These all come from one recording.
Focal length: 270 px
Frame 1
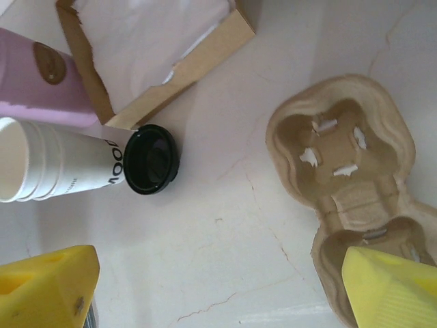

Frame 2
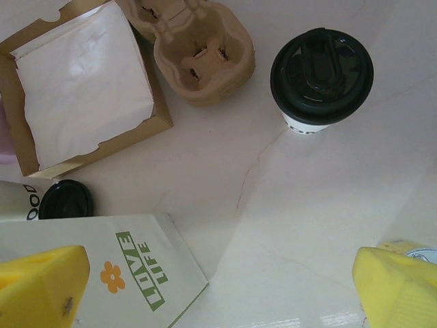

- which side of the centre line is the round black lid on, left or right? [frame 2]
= right
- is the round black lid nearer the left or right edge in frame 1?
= left
